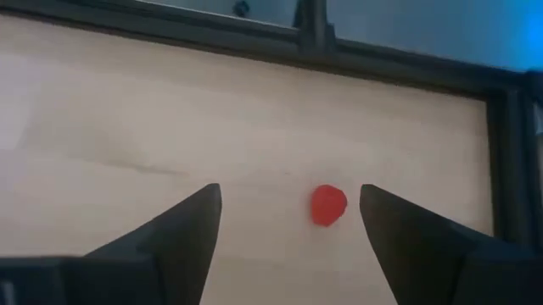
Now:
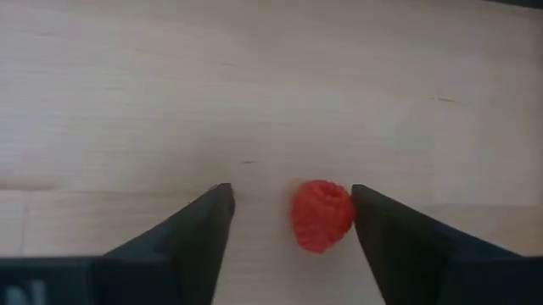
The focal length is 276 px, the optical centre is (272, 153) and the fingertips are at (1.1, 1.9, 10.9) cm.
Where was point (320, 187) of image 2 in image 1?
[327, 189]
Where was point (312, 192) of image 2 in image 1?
[323, 191]
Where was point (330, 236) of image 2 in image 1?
[333, 217]
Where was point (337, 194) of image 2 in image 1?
[337, 193]
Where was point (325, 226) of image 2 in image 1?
[330, 211]
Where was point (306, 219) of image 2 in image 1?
[318, 206]
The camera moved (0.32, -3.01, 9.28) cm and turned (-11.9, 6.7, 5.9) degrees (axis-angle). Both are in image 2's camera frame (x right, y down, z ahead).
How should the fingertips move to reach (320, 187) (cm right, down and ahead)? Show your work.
Same point in image 1: (327, 189)
Lens distortion: small
Without the rotation = (327, 189) rotated by (11.9, -6.7, -5.9) degrees = (294, 127)
Disparity in y = 127 - 187 = -60 px
Pixels from centre = 127 - 153 = -26 px
Depth = (focal length * move down - pixels from centre * move ahead) / disparity = (276 * (-3.01) - (-26) * 9.28) / (-60) = (-830.76 - (-241.28)) / (-60) = -589.48 / (-60) = 9.8 cm
Right of the camera = (x - centre x) * depth / focal length = (320 - 272) * 9.8 / 276 = 1.7 cm
Down from the camera = (y - centre y) * depth / focal length = (187 - 153) * 9.8 / 276 = 1.2 cm
From the fingertips = (right, down, depth) - fingertips = (1.7, 1.2, 9.8) - (1.1, 1.9, 10.9) = (0.6, -0.7, -1.1) cm
Between the fingers? yes
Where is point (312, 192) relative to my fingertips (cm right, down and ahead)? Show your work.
Same point in image 1: (323, 191)
Lens distortion: small
Without the rotation = (323, 191) rotated by (11.9, -6.7, -5.9) degrees = (291, 130)
Disparity in y = 130 - 192 = -62 px
Pixels from centre = 130 - 153 = -23 px
Depth = (focal length * move down - pixels from centre * move ahead) / disparity = (276 * (-3.01) - (-23) * 9.28) / (-62) = (-830.76 - (-213.44)) / (-62) = -617.32 / (-62) = 10.0 cm
Right of the camera = (x - centre x) * depth / focal length = (312 - 272) * 10.0 / 276 = 1.4 cm
Down from the camera = (y - centre y) * depth / focal length = (192 - 153) * 10.0 / 276 = 1.4 cm
From the fingertips = (right, down, depth) - fingertips = (1.4, 1.4, 10.0) - (1.1, 1.9, 10.9) = (0.3, -0.5, -0.9) cm
Between the fingers? yes
